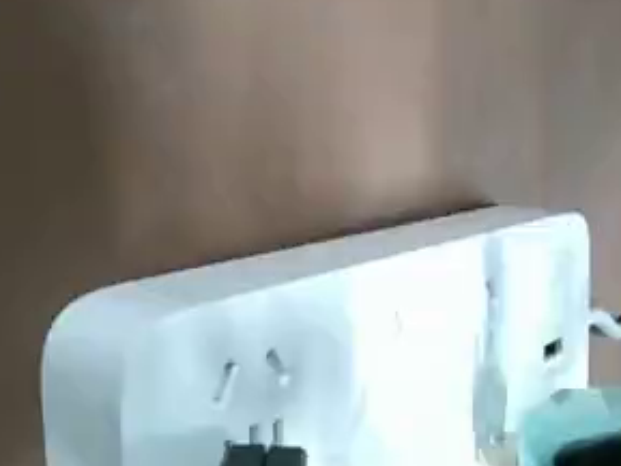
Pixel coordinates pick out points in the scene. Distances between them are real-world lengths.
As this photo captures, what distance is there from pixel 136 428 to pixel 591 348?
0.259 metres

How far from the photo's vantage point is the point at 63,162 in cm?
15.7

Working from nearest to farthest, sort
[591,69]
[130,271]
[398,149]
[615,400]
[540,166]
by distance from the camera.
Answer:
[130,271] → [615,400] → [398,149] → [540,166] → [591,69]

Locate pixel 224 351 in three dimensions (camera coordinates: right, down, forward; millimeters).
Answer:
(-16, 22, 158)

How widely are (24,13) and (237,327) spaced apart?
0.227 ft

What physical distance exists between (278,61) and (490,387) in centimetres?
10.7

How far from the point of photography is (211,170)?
7.30 inches

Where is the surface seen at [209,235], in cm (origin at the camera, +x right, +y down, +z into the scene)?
(-2.2, 0.0, 18.6)

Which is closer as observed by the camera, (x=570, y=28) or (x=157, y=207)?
(x=157, y=207)

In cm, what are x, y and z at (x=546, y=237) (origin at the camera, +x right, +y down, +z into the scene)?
(7.1, 0.1, 25.0)

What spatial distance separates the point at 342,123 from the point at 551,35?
124mm

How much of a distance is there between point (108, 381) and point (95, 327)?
1.2 cm

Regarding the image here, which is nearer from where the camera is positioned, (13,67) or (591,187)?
(13,67)

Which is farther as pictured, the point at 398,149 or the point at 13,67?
the point at 398,149

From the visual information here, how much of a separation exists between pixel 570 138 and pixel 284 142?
0.162 metres

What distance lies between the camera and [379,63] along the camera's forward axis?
228 millimetres

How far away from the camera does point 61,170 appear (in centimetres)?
15.7

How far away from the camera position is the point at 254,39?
0.629 feet

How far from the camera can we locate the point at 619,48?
1.153 ft

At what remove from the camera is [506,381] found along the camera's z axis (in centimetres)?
23.7

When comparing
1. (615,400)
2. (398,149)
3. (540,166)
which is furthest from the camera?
(540,166)

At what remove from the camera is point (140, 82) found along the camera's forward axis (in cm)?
16.9

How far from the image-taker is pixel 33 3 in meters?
0.150
